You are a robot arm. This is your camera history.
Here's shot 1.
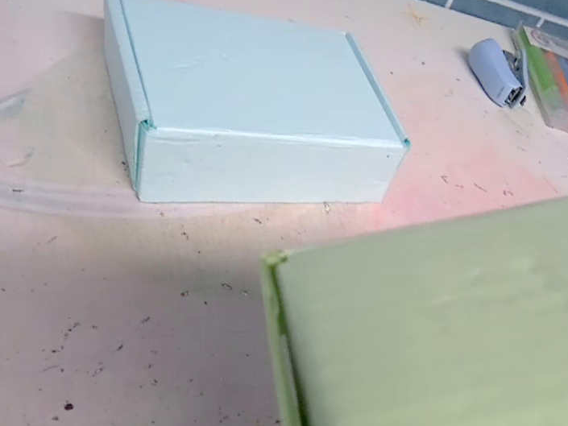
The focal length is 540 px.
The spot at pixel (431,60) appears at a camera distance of 19.8 inches.
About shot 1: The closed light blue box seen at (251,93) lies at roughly 12.1 inches from the camera.
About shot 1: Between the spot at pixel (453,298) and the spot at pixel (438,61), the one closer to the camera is the spot at pixel (453,298).
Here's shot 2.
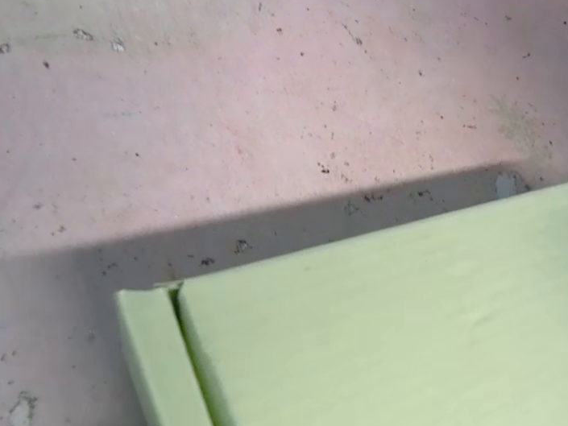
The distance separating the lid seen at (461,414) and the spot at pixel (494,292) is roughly 1.2 inches.
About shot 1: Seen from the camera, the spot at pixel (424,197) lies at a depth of 14.6 inches.
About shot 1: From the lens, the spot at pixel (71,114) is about 12.6 inches away.
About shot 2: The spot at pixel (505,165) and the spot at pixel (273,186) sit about 4.0 inches from each other.
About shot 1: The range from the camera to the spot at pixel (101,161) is 11.9 inches.
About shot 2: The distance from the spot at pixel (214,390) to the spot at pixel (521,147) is 7.0 inches.
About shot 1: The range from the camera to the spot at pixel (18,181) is 11.0 inches.
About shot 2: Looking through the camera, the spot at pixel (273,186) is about 6.7 inches away.
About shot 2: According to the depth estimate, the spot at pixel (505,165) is 8.4 inches from the camera.
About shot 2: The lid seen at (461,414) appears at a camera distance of 4.3 inches.
